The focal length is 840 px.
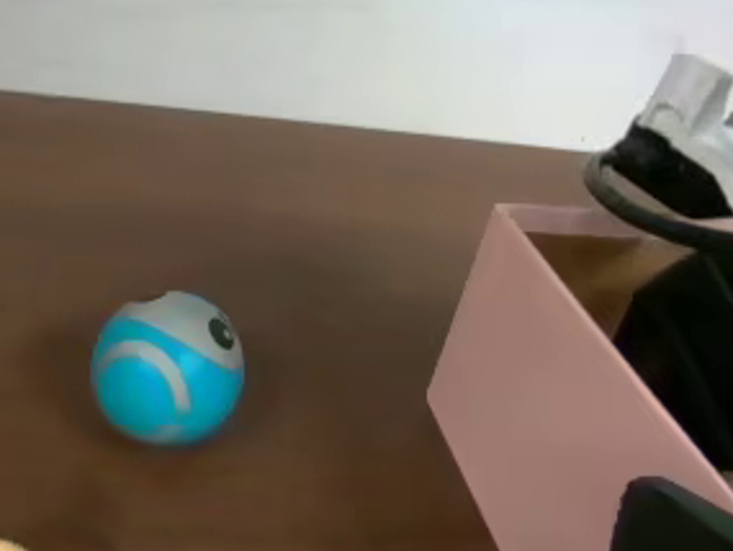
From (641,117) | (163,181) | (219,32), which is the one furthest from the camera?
(219,32)

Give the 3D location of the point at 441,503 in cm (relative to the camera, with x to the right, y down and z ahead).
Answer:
(2.7, 8.8, 33.8)

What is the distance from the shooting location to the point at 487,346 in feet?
1.107

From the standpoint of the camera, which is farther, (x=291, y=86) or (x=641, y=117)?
(x=291, y=86)

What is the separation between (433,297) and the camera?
0.461 metres

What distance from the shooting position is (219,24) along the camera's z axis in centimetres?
57.9

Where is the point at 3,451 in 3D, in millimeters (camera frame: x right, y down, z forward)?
(-136, 67, 300)

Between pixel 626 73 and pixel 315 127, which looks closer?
pixel 315 127

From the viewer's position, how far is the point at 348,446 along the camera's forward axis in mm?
350

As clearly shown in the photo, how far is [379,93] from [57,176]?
26.2 cm

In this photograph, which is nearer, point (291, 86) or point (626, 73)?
point (291, 86)

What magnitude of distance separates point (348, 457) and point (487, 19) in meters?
0.393

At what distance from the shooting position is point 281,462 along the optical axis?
0.333 metres

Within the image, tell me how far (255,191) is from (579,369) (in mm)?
285

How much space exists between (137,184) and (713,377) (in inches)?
13.07

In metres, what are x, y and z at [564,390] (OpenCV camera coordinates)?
(0.063, 0.037, 0.290)

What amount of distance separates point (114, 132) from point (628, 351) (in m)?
0.368

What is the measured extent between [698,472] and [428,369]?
18.0 cm

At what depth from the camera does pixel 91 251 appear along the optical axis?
42.2 cm

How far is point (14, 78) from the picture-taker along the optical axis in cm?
56.5

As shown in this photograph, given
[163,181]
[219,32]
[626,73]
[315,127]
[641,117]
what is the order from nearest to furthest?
[641,117], [163,181], [219,32], [315,127], [626,73]

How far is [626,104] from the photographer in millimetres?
693

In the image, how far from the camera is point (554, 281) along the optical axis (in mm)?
301
